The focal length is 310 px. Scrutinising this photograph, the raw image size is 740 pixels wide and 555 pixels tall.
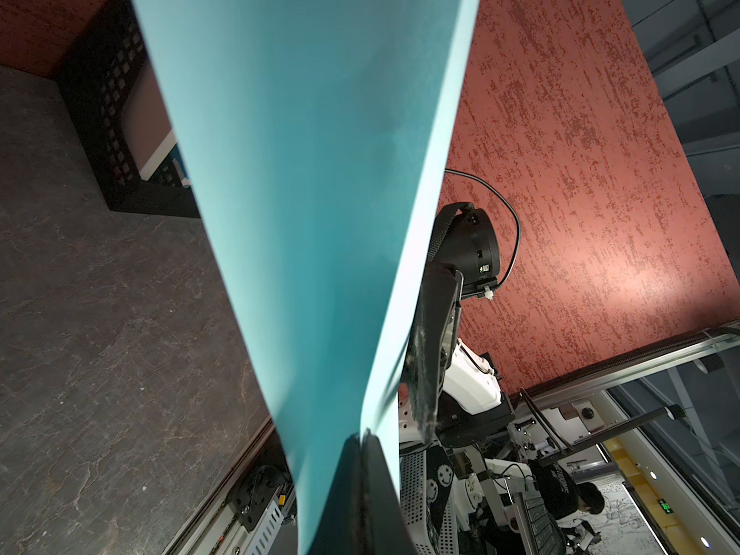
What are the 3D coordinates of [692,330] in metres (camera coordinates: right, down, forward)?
(0.680, 0.104, 0.677)

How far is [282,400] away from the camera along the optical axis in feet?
0.293

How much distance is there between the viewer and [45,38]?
490 millimetres

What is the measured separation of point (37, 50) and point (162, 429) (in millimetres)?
613

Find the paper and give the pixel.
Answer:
(306, 216)

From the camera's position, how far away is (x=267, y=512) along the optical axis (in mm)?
552

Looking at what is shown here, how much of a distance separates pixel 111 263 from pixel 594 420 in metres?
1.001

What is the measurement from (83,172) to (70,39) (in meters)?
0.210

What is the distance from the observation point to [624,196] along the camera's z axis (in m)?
0.651

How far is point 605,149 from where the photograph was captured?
0.640m

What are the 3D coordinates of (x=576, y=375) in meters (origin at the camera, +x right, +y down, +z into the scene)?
(0.484, 0.215, 0.747)

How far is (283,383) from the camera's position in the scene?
8.8 centimetres

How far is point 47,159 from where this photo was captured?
18.80 inches

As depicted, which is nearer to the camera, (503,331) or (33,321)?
(33,321)

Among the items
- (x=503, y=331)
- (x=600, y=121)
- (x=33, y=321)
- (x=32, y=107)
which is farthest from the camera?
(x=503, y=331)

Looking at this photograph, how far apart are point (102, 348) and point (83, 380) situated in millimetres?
48

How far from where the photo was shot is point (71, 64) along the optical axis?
1.738 feet

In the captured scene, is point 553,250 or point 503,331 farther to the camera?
point 503,331
